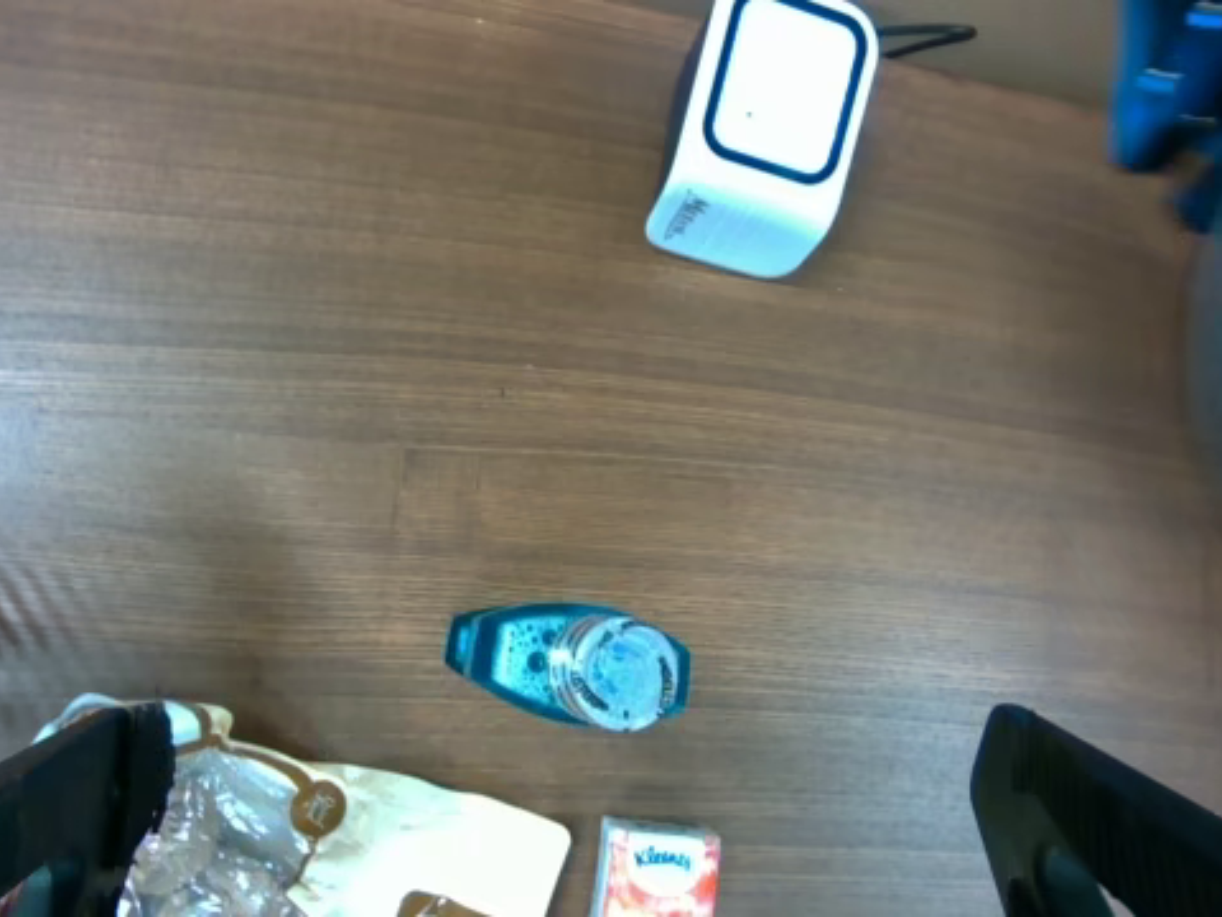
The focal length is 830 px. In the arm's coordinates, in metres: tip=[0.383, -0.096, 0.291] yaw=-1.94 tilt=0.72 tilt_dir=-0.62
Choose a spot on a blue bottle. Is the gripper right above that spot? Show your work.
Blue bottle: at (589, 666)
Spot straight below the gripper: (421, 679)
Offset right in the image ≈ 0.042 m
Offset up in the image ≈ 0.009 m
Image right, in the arm's axes = (cos(yaw), sin(yaw)) = (cos(-1.94), sin(-1.94)) = (-0.361, -0.933)
Image up, in the arm's axes = (-sin(yaw), cos(yaw)) = (0.933, -0.361)
Move = offset right × image right + offset up × image up = 0.042 × (-0.361, -0.933) + 0.009 × (0.933, -0.361) = (-0.007, -0.042) m
Goal = tip + move = (0.383, -0.096) + (-0.007, -0.042) = (0.376, -0.138) m
Length of the move = √((-0.007)² + (-0.042)²) = 0.043 m
Lined up (within 0.02 m)? 0.043 ≥ 0.02, so no
